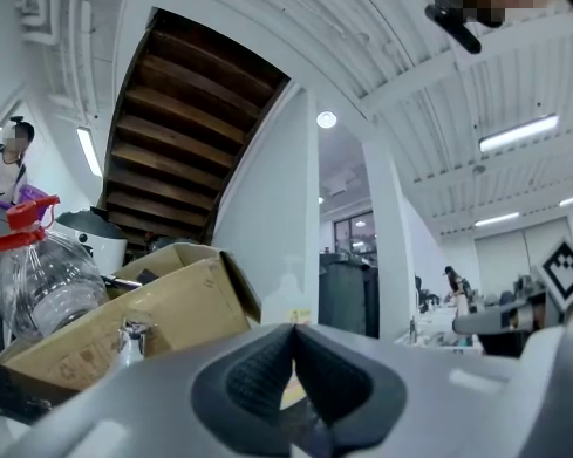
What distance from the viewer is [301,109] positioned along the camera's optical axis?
1.26 metres

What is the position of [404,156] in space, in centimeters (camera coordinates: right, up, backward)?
(168.7, 105.9, -216.5)

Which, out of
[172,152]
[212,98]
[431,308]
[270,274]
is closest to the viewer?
[270,274]

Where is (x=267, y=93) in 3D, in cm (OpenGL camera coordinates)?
(-16.9, 121.8, -136.6)

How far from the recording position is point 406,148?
6.658 feet

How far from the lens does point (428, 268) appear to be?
437.0 cm

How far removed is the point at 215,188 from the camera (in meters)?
1.79

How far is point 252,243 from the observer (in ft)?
4.20

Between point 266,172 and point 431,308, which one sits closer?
point 266,172

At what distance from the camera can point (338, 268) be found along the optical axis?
104.1 centimetres

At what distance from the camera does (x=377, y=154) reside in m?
1.61

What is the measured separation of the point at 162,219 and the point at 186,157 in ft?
2.74

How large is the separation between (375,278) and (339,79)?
1843mm

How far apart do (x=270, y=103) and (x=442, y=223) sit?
483.2 cm

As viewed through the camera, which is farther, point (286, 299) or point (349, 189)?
point (349, 189)

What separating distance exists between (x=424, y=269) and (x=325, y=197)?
4070 millimetres

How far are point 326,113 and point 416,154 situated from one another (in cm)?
239.1

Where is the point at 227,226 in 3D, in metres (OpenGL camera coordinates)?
(-0.635, 0.028, -1.862)

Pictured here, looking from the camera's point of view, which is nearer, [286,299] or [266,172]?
[286,299]

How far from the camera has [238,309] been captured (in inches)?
12.58

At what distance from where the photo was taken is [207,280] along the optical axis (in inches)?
11.50

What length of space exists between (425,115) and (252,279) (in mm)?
2492

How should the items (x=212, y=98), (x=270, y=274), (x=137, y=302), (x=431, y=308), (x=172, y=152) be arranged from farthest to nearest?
(x=431, y=308) > (x=172, y=152) > (x=212, y=98) > (x=270, y=274) > (x=137, y=302)
